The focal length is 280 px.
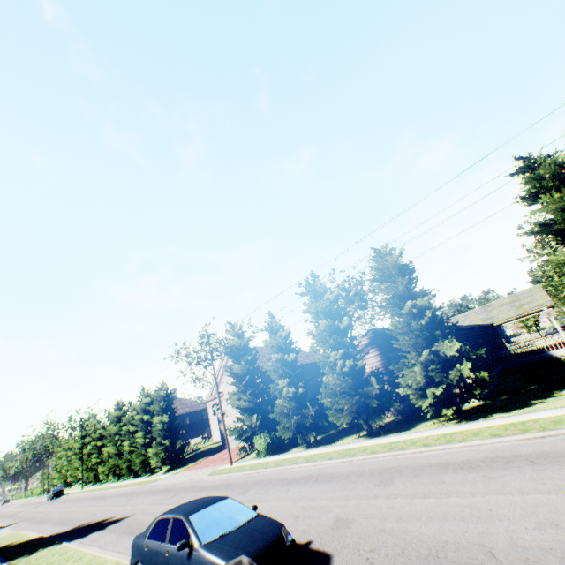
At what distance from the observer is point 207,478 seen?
2164 cm

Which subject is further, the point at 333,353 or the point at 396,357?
the point at 396,357

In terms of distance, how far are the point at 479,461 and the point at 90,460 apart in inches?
2557

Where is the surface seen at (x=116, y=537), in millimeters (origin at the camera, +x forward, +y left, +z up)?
(13414, 7902, -12094)

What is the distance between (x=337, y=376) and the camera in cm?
1858

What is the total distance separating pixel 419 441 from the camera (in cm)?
1281

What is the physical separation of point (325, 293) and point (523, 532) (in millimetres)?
17310

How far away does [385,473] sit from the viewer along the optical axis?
10.5 metres

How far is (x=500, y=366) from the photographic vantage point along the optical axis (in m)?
23.9

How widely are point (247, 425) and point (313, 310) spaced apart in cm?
1188

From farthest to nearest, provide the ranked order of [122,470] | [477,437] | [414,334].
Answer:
[122,470], [414,334], [477,437]

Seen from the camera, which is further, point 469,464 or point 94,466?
point 94,466

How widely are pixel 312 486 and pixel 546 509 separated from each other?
8192mm

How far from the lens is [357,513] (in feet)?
26.2

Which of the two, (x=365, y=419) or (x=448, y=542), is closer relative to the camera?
(x=448, y=542)

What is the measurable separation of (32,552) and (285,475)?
14.3 meters

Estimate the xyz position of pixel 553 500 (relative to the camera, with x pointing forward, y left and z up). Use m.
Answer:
(5.79, -5.54, -4.48)

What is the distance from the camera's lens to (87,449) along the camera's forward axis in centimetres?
5562

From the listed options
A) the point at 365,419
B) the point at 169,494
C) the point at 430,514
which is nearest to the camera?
the point at 430,514

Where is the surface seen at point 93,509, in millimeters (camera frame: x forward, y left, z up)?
(23859, 15993, -19199)

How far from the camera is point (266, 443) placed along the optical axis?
881 inches

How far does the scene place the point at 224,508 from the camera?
702cm

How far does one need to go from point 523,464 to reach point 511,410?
24.0 ft
